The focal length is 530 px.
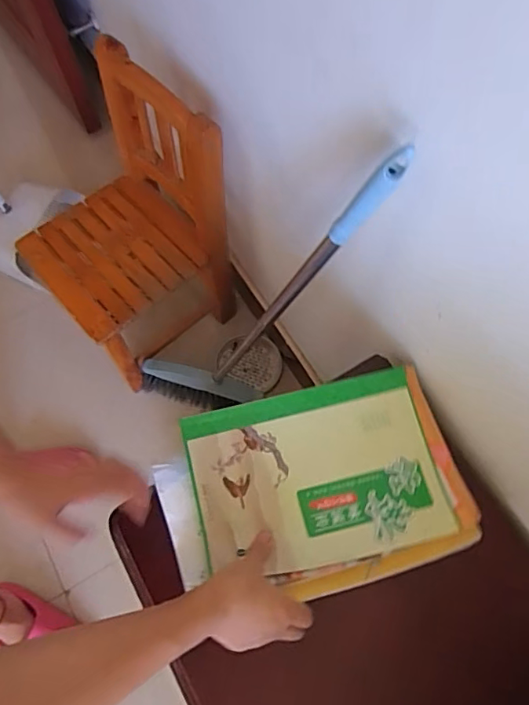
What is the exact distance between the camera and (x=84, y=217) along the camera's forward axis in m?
1.006

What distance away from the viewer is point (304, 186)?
2.292 ft

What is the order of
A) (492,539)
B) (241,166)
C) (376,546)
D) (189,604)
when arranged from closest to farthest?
(189,604)
(376,546)
(492,539)
(241,166)

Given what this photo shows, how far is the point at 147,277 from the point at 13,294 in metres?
0.494

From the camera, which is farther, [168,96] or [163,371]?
[163,371]

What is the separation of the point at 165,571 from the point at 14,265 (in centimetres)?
91.9

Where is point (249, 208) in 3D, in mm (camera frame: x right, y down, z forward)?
(-25, -249, 920)

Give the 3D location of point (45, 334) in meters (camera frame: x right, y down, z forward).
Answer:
(-0.527, -0.042, 1.281)

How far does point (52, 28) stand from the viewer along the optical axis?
1.263 metres

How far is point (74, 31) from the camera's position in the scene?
129.4 centimetres

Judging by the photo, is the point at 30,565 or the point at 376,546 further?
the point at 30,565

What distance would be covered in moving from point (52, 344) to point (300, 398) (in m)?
0.881

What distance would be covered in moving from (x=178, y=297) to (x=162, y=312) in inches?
1.93

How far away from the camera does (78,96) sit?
1.399 m

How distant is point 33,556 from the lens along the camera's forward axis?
0.993 metres

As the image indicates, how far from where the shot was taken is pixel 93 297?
0.940m

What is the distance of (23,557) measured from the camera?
98.7 cm

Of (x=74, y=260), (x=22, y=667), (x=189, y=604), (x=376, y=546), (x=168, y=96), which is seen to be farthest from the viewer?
(x=74, y=260)

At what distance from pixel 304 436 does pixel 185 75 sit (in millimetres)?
678

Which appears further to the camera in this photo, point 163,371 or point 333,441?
point 163,371

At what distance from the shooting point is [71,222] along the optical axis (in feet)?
3.272

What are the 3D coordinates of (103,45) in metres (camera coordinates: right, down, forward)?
(-0.246, -0.468, 0.812)

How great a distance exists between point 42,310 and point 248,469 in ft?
2.915
